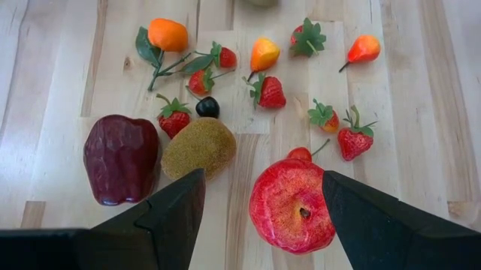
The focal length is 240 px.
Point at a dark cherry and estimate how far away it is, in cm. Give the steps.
Location: (207, 109)
Opposite edges: (196, 105), (219, 107)
Size in pixels = √((219 - 196)² + (107 - 105)²) = 23 px
True size ≈ 2.4 cm
Distance = focal length × true size / size in pixels = 240 × 2.4 / 23 = 25.0 cm
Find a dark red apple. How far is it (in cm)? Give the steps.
Location: (288, 208)
Opposite edges: (280, 161), (298, 253)
Size in pixels = √((298 - 280)² + (253 - 161)²) = 94 px
True size ≈ 7.1 cm
Distance = focal length × true size / size in pixels = 240 × 7.1 / 94 = 18.1 cm
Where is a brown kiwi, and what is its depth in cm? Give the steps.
Location: (201, 147)
Opposite edges: (173, 178), (225, 126)
Size in pixels = √((225 - 173)² + (178 - 126)²) = 74 px
True size ≈ 6.6 cm
Distance = focal length × true size / size in pixels = 240 × 6.6 / 74 = 21.4 cm
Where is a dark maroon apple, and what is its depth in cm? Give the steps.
Location: (121, 148)
Opposite edges: (115, 204), (124, 117)
Size in pixels = √((124 - 115)² + (204 - 117)²) = 87 px
True size ≈ 7.7 cm
Distance = focal length × true size / size in pixels = 240 × 7.7 / 87 = 21.2 cm
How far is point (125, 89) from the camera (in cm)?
28.3
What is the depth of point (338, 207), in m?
0.092
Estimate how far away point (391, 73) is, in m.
0.272
